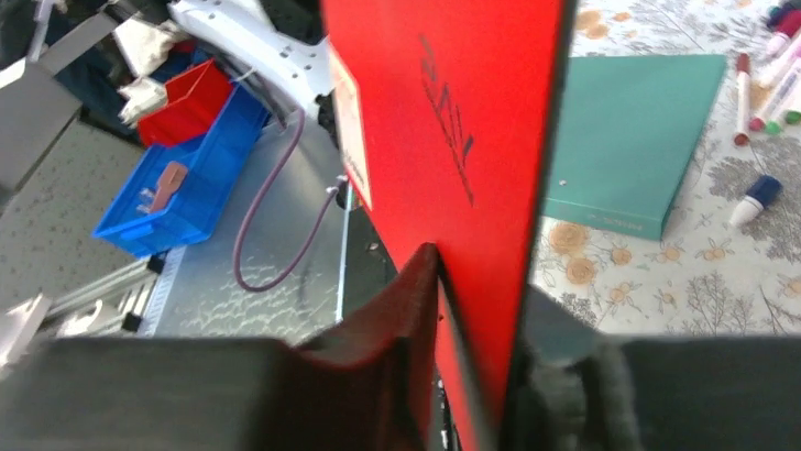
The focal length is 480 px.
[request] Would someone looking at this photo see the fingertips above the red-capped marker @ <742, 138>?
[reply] no
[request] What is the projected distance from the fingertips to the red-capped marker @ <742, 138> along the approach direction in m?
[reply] around 0.244 metres
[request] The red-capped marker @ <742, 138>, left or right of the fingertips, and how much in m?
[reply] 0.260 metres to the right
